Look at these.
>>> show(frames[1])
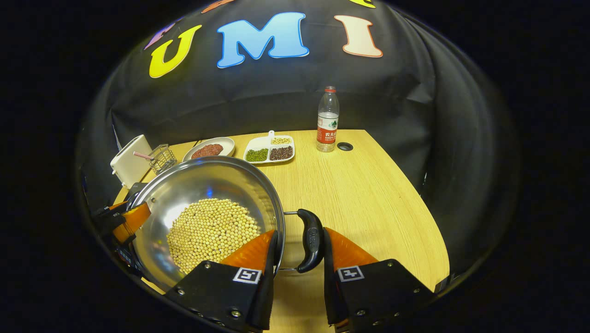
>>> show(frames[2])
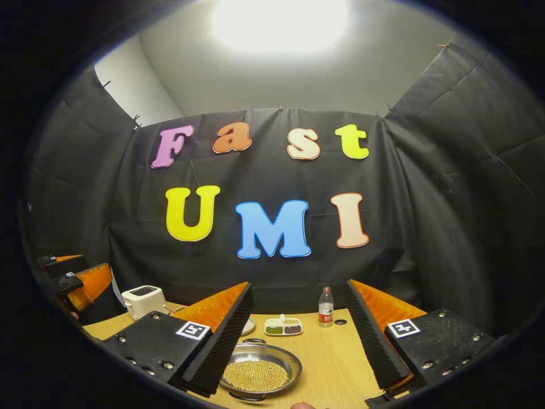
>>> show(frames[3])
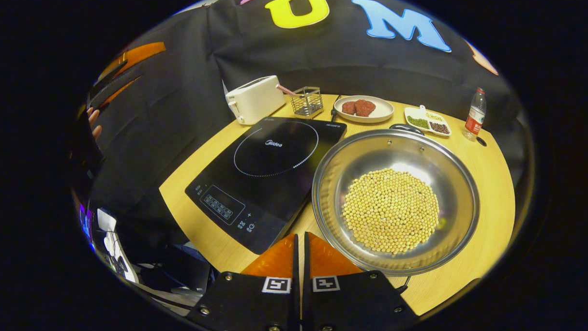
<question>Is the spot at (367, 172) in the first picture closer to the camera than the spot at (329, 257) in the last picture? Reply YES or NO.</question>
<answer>NO</answer>
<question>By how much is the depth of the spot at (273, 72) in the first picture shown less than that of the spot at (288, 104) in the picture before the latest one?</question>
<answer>1764 mm</answer>
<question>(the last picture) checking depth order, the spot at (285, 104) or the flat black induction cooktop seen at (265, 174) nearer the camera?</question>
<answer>the flat black induction cooktop seen at (265, 174)</answer>
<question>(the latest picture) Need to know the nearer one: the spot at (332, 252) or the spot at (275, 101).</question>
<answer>the spot at (332, 252)</answer>
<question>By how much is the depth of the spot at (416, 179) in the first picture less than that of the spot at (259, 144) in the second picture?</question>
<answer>380 mm</answer>
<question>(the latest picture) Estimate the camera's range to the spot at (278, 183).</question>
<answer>267 mm</answer>
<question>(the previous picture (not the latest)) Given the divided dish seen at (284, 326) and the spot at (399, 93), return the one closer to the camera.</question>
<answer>the divided dish seen at (284, 326)</answer>
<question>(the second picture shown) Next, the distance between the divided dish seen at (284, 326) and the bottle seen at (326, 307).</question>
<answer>209 mm</answer>
